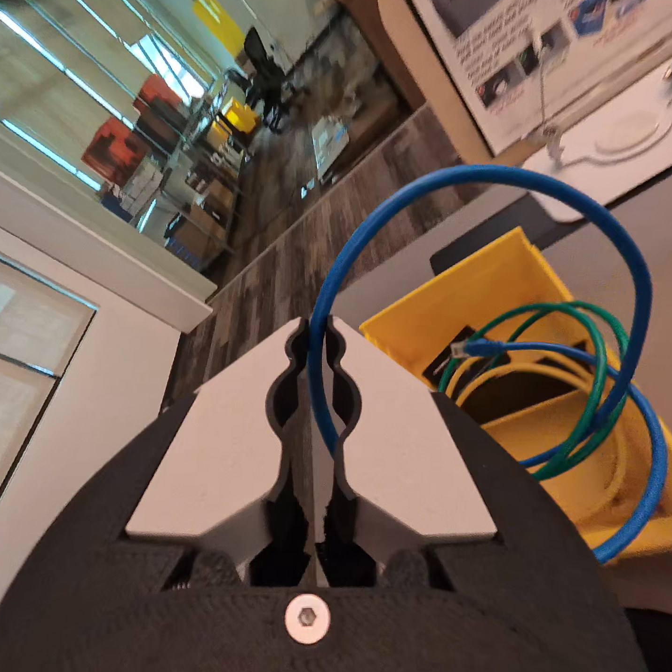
- So how far away from us is point 333,247 in this picture? I need it in metres. Leave out the unit.
= 2.46
- what depth is the yellow bin at 415,319 at
I need it in metres. Leave out the unit.
= 0.49
- I want to know how far point 403,384 is from the yellow bin at 415,319. I need it in metres. Leave out the unit.
= 0.41
- between point 316,93 and point 643,108 which is further from camera
= point 316,93
- I'd like the distance from the camera to point 470,553. I need it in metres. Leave out the unit.
= 0.06
